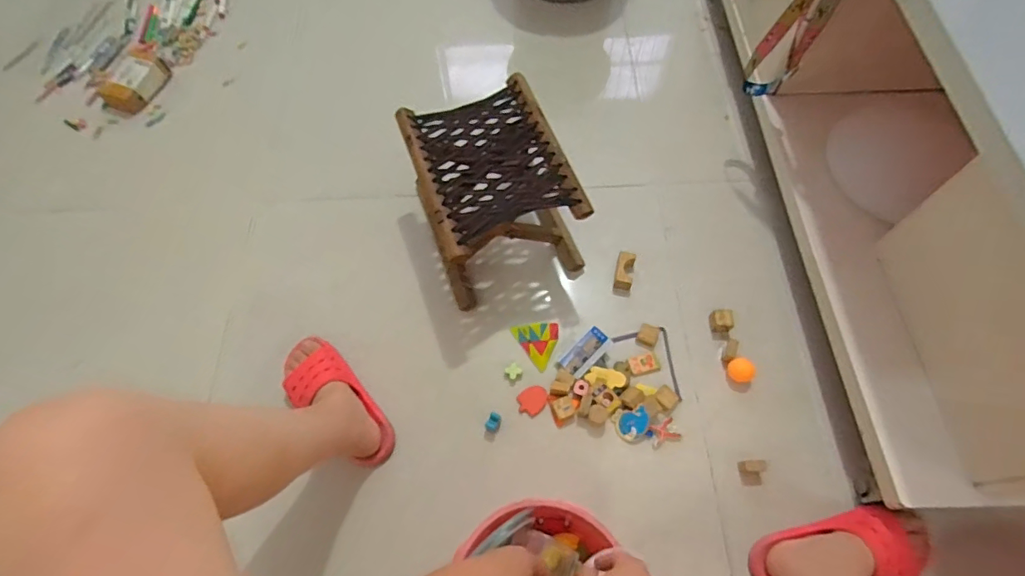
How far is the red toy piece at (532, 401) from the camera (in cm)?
82.1
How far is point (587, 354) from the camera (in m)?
0.833
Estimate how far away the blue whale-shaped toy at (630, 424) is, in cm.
79.6
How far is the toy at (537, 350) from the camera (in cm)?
83.3
